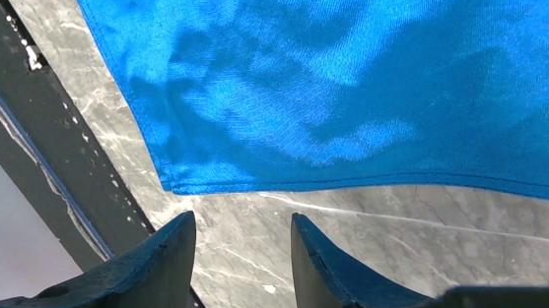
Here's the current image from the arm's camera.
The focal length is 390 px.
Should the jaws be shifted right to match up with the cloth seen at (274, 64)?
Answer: yes
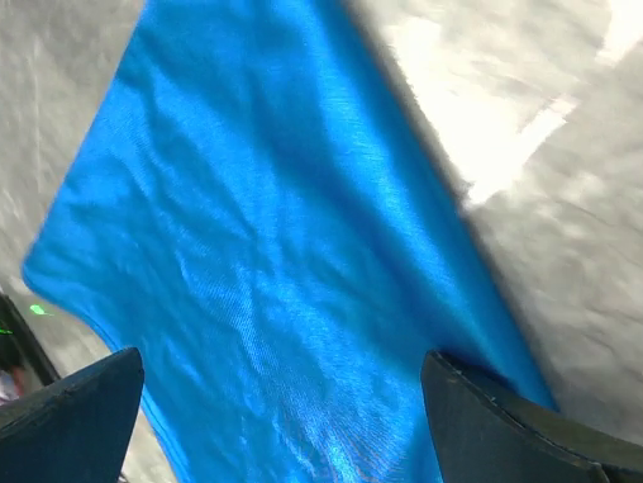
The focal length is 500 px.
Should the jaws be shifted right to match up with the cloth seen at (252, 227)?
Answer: no
